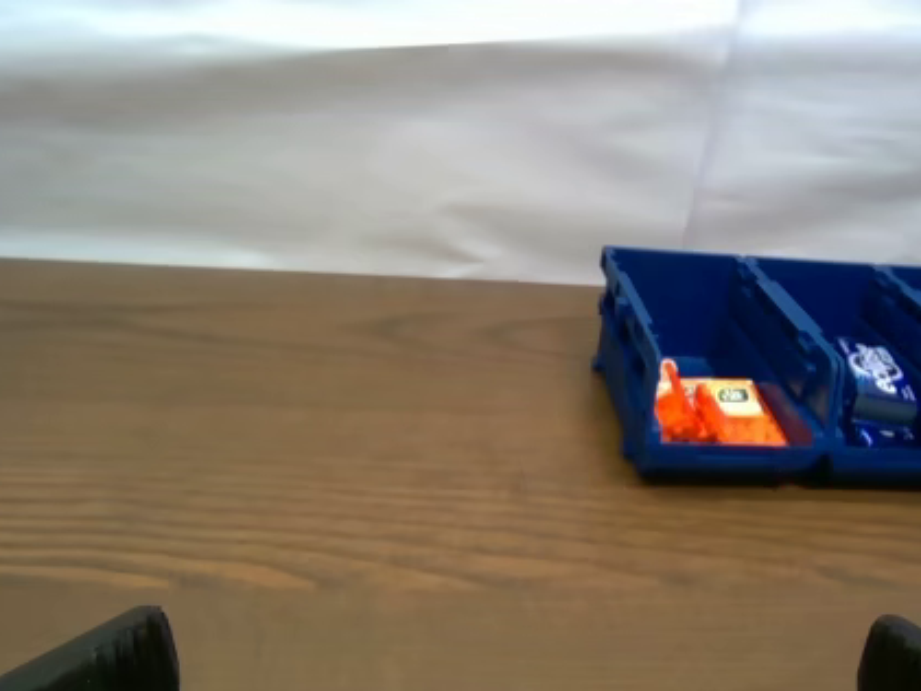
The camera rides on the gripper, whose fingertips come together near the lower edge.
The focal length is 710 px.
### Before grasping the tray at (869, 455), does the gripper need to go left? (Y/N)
N

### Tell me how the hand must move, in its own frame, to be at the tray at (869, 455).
right 18.1 cm, down 12.6 cm, forward 26.9 cm

